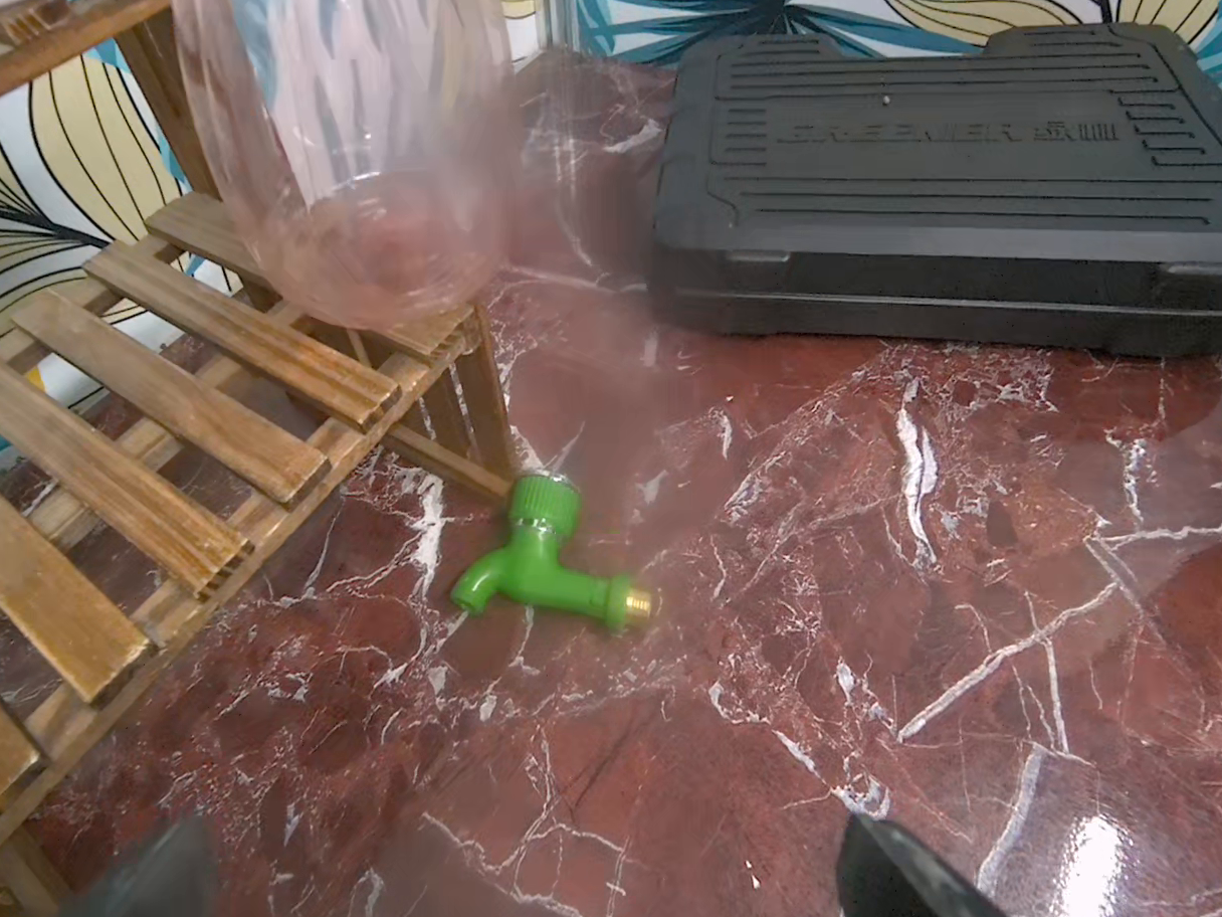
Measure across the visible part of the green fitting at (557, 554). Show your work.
Real size ~ 6.8 cm
Endpoints: (552, 610), (566, 479)
Size in the image = sqrt((566 - 552)**2 + (610 - 479)**2) = 132 px
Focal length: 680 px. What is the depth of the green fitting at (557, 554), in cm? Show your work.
Distance from the camera = focal length * real size / size in the image = 680 * 6.8 / 132 = 35.0 cm
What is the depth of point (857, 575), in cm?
36.7
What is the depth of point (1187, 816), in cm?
28.6
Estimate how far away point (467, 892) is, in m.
0.30
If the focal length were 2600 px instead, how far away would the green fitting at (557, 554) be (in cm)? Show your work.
Distance from the camera = focal length * real size / size in the image = 2600 * 6.8 / 132 = 133.9 cm
